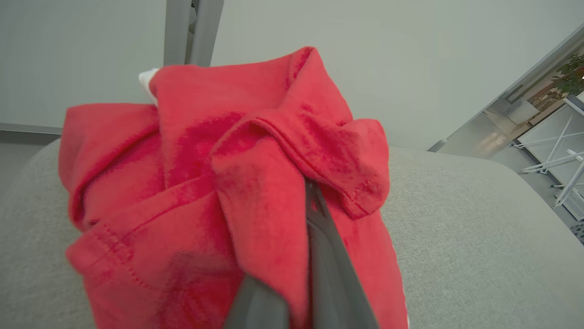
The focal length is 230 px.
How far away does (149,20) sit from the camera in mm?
306

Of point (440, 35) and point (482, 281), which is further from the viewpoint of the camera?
point (440, 35)

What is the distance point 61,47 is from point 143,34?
12.2cm

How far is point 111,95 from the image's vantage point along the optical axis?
378 millimetres

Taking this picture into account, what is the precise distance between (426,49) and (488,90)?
284 millimetres

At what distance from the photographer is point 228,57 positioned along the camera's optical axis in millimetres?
353

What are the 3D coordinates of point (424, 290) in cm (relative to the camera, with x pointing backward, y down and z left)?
(-17.9, 8.9, -10.7)

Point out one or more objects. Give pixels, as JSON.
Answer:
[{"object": "soft fabric clothing", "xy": [205, 183]}]

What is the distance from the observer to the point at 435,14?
0.365 m

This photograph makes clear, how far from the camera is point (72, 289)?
0.096m

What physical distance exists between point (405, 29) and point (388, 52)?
0.042m

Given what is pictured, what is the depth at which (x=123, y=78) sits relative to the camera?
0.361m

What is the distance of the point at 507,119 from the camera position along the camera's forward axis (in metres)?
2.867

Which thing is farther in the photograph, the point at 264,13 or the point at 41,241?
the point at 264,13

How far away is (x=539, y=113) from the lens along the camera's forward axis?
2.506m

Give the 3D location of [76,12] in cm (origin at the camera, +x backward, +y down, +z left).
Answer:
(-28.0, -22.5, 28.8)

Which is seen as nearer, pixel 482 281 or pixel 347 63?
pixel 482 281

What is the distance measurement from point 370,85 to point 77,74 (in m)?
0.511
